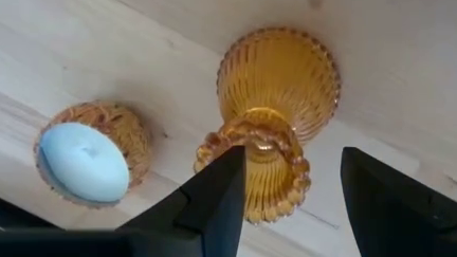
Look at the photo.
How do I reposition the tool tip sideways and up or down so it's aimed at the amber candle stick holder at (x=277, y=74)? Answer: 0.5 centimetres left; 1.3 centimetres up.
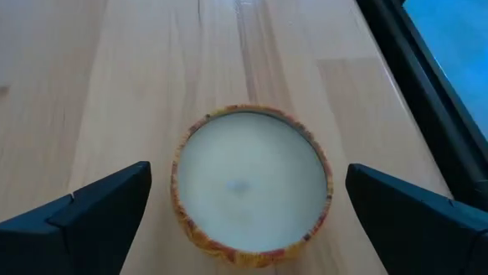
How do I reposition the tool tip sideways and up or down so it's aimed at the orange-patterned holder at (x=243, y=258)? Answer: 0.3 centimetres left; 1.6 centimetres down.
